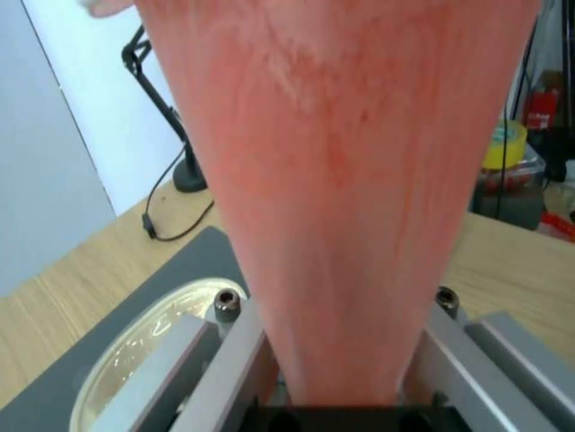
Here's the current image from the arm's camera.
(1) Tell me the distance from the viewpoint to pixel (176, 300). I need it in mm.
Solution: 419 mm
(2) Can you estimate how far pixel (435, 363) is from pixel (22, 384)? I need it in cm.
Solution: 62.0 cm
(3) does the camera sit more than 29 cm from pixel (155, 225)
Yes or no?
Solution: Yes
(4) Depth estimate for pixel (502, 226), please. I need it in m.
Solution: 0.503 m
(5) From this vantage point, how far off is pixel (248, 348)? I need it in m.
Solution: 0.073 m
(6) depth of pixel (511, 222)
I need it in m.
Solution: 0.729 m
